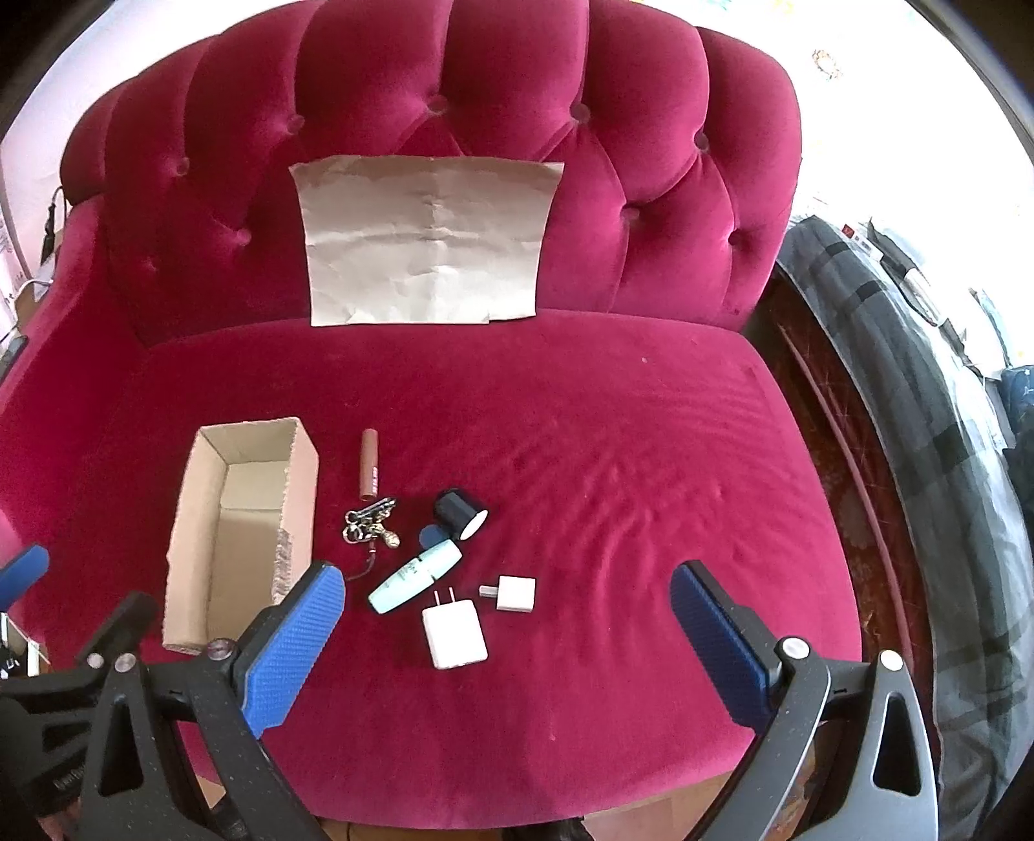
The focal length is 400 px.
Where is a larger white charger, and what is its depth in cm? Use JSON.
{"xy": [454, 636], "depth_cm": 28.5}
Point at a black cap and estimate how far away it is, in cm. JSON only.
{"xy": [459, 513], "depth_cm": 32.7}
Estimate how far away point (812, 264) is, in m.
0.546
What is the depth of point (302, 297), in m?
0.470
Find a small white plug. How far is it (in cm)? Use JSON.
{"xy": [514, 594], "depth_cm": 30.5}
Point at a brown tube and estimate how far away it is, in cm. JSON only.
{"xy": [370, 471], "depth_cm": 35.9}
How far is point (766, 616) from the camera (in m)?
0.328
